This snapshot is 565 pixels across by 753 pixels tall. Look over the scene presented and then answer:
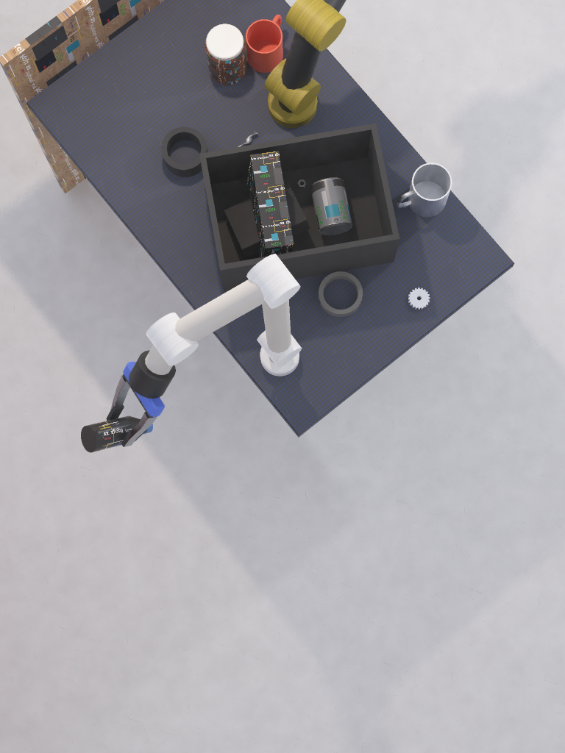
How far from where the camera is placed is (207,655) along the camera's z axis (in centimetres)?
349.9

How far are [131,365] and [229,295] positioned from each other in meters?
0.268

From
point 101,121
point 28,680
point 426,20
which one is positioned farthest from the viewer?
point 426,20

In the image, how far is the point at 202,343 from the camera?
366.2 centimetres

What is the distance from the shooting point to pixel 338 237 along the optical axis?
3084mm

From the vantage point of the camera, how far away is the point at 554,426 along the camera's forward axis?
3.610 meters

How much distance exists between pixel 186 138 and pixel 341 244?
1.573 ft

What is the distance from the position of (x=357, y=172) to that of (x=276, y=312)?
69.1cm

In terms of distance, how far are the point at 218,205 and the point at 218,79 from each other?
0.290 meters

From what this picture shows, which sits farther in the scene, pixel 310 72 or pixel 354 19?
pixel 354 19

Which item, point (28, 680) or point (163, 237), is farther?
point (28, 680)

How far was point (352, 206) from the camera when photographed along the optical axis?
10.166 ft

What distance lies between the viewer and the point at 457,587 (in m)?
3.528

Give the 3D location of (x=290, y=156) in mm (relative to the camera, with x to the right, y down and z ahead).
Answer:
(18, -478, 3027)

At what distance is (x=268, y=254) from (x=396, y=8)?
1.235 meters

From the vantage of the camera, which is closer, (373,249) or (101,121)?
(373,249)

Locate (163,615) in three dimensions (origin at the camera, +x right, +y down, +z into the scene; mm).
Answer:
(-300, 602, 3520)

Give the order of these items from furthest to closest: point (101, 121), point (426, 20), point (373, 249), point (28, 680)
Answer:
point (426, 20)
point (28, 680)
point (101, 121)
point (373, 249)

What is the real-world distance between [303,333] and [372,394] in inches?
24.90

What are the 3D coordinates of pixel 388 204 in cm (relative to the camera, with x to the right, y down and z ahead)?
(22.3, -36.0, 292.4)

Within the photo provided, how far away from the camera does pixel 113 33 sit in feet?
10.396

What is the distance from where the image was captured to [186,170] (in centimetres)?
307.9

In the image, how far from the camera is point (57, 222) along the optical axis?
12.244 feet
